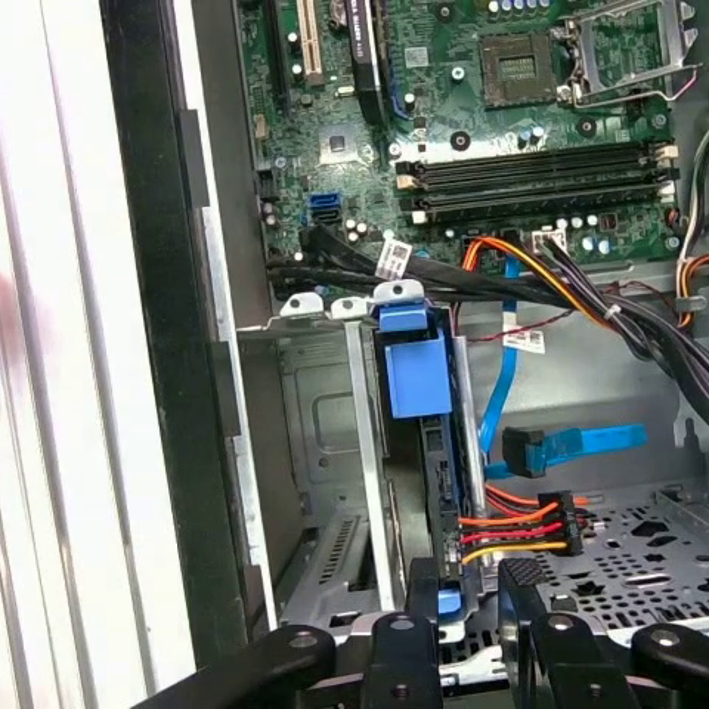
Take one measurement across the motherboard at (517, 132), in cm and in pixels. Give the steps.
Real span ≈ 24.4 cm
Edges: (251, 132), (671, 132)
Apparent span = 671 − 251 = 420 px
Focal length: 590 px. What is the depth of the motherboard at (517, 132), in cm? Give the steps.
Distance from the camera = focal length × real span / apparent span = 590 × 24.4 / 420 = 34.3 cm
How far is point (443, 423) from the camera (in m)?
0.212
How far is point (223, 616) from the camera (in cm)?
19.1
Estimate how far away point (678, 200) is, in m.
0.351
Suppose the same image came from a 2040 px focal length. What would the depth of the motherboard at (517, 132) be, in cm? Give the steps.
Distance from the camera = focal length × real span / apparent span = 2040 × 24.4 / 420 = 118.5 cm
